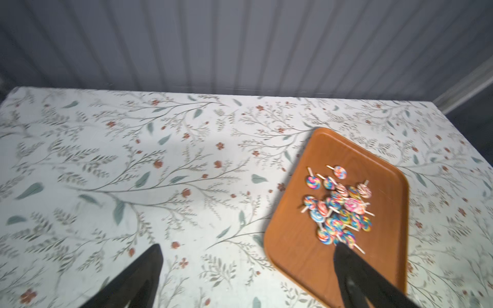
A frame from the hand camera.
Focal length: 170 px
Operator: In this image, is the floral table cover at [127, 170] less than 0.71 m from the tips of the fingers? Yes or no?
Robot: yes
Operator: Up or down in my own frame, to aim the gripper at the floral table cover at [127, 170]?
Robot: down
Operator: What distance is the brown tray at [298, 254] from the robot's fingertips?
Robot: 21.6 cm
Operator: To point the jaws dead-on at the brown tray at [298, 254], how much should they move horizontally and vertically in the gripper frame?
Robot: right: 8.2 cm and down: 16.7 cm
